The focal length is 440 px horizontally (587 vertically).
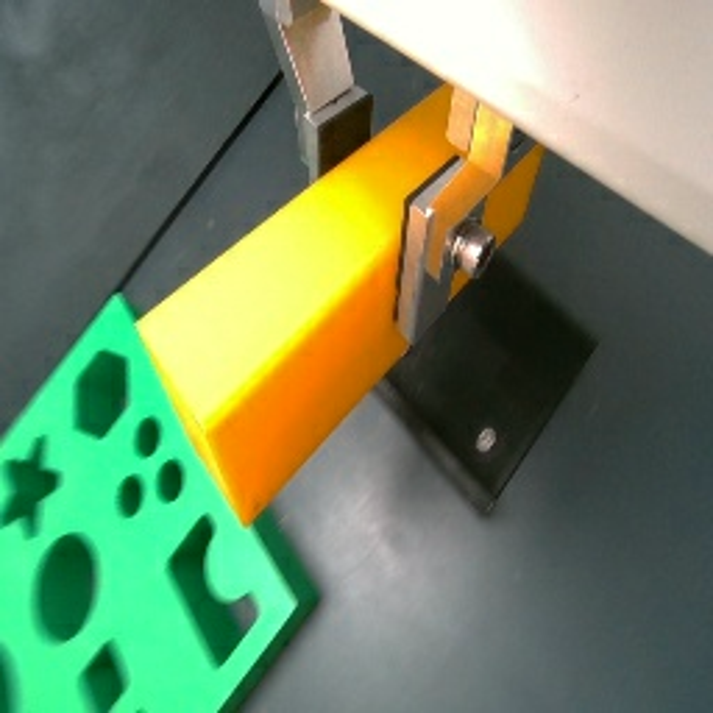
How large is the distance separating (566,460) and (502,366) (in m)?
0.061

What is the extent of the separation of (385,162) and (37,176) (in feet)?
1.157

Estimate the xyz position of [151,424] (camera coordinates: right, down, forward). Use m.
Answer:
(-0.144, 0.036, 0.319)

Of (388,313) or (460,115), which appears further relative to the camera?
(388,313)

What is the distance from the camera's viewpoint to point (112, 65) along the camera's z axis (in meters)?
0.358

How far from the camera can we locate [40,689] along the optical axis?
28.3cm

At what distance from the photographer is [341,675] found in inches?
11.31

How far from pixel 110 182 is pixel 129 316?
0.357ft

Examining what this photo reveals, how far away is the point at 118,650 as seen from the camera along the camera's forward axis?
295 mm

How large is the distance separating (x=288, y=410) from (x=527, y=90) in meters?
0.081

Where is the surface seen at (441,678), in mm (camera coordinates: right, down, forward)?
(59, 151, 273)

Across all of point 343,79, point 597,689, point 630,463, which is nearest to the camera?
point 343,79

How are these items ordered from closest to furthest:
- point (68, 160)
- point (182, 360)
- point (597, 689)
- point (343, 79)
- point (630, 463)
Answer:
point (182, 360) < point (343, 79) < point (597, 689) < point (630, 463) < point (68, 160)

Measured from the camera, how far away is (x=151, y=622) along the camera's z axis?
0.275 meters

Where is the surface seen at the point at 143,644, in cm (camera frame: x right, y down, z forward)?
(-12.9, 13.5, 27.3)

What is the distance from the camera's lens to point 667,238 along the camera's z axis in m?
0.298

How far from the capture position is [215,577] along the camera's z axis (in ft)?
0.889

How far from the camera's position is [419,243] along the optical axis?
4.58 inches

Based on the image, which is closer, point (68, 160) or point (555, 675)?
point (555, 675)

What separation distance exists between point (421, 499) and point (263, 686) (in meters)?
0.146

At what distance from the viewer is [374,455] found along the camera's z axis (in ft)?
1.031

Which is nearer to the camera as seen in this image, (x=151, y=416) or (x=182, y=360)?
(x=182, y=360)

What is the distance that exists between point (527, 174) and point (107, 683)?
1.126 ft
